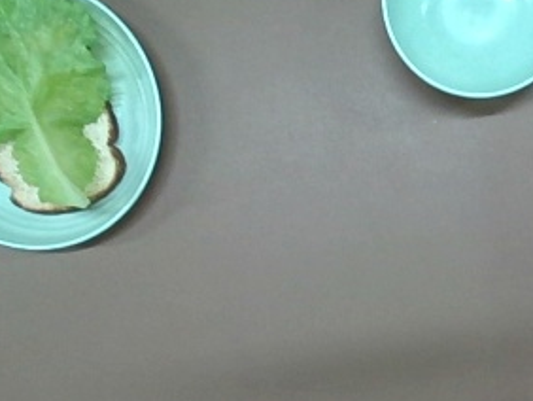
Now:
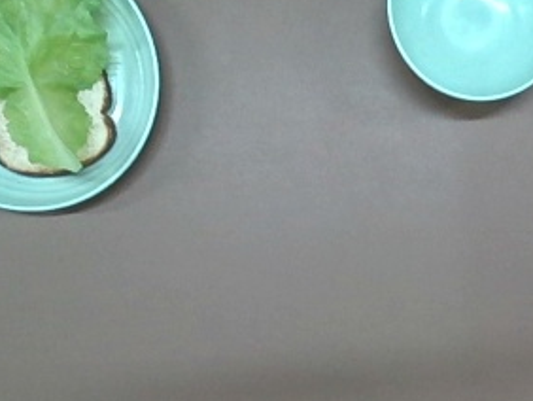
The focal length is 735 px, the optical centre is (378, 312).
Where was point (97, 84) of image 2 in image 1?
[101, 116]
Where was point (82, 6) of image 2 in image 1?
[78, 41]
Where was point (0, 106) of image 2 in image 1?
[10, 148]
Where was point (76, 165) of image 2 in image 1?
[84, 201]
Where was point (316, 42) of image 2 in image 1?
[317, 52]
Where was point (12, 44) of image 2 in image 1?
[15, 86]
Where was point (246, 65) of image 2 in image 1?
[248, 82]
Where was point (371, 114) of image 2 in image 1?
[379, 120]
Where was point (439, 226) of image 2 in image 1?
[459, 230]
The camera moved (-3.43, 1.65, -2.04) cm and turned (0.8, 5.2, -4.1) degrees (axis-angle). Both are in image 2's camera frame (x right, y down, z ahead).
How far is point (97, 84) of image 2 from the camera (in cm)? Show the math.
In image 1: (101, 116)
Lens distortion: small
Corrected for the turn = (101, 116) rotated by (-0.8, -5.2, 4.1) degrees = (38, 97)
Shift in x = 38 - 97 = -59 px
Pixels from centre = 38 - 378 = -340 px
Depth = (focal length × move right - pixels from centre × move ahead) / shift = (735 × (-3.43) - (-340) × (-2.04)) / (-59) = (-2521.05 - 693.6) / (-59) = -3214.65 / (-59) = 54.5 cm
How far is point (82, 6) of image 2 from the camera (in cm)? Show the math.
In image 1: (78, 41)
Lens distortion: small
Corrected for the turn = (78, 41) rotated by (-0.8, -5.2, 4.1) degrees = (20, 18)
Shift in x = 20 - 82 = -62 px
Pixels from centre = 20 - 378 = -358 px
Depth = (focal length × move right - pixels from centre × move ahead) / shift = (735 × (-3.43) - (-358) × (-2.04)) / (-62) = (-2521.05 - 730.32) / (-62) = -3251.37 / (-62) = 52.4 cm
